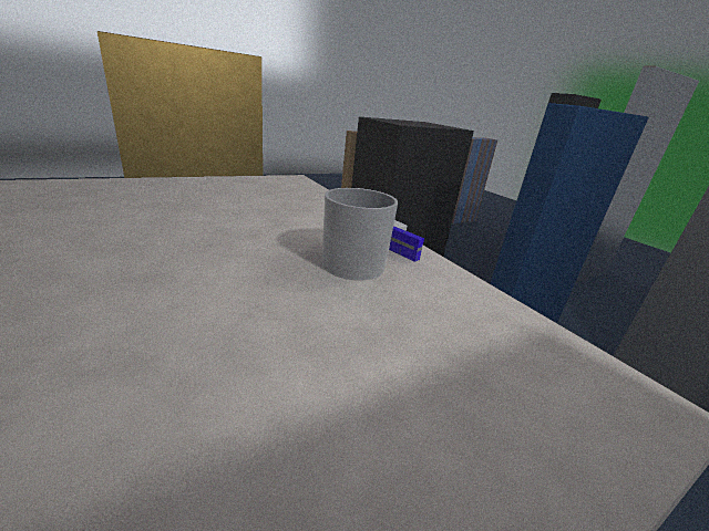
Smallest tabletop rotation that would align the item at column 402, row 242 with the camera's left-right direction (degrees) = 46
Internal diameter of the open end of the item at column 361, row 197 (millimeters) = 90
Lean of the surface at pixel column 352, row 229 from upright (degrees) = 2
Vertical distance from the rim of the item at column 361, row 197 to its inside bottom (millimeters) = 99
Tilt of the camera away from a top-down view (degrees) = 64
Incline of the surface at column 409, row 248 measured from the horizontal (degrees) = 90
